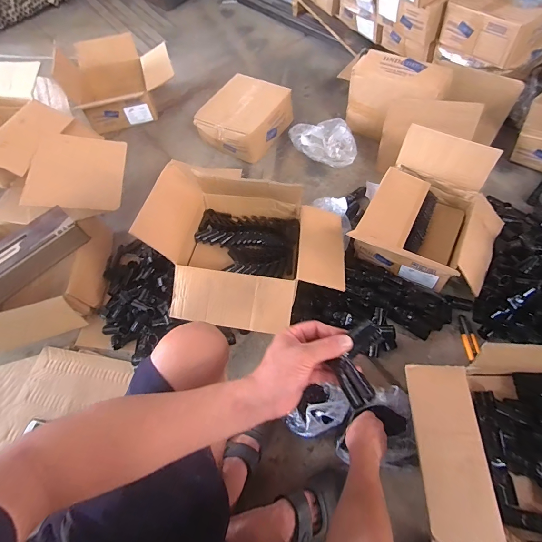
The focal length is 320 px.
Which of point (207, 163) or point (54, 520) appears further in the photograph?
point (207, 163)

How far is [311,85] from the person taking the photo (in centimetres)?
144.0

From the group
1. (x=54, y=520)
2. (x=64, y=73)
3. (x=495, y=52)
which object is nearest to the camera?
(x=54, y=520)

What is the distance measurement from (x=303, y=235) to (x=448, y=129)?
681mm

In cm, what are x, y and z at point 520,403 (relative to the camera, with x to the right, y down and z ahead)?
(57.0, 29.9, 73.5)

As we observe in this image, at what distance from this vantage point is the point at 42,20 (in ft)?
6.621

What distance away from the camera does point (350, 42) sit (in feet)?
4.797

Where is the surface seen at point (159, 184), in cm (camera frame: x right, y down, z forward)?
(-28.7, -22.6, 82.6)

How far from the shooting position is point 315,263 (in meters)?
0.836

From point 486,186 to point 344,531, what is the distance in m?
1.117

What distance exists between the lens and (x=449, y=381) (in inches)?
25.82

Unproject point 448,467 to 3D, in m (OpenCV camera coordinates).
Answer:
(0.335, 0.364, 0.621)

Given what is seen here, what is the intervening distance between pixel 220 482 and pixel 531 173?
4.573 feet

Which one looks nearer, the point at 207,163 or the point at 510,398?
the point at 510,398

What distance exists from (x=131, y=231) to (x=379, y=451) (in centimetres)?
71.7

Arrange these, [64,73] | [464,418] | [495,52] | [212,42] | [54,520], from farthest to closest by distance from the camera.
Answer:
[212,42] > [64,73] > [495,52] > [464,418] > [54,520]

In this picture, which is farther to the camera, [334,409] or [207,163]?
[207,163]

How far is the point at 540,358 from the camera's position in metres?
0.609

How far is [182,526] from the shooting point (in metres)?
0.547

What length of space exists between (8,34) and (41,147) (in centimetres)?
166.3

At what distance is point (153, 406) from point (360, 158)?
1.129m

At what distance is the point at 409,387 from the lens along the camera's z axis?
0.705 metres

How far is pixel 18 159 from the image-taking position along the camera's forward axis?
105.6 cm
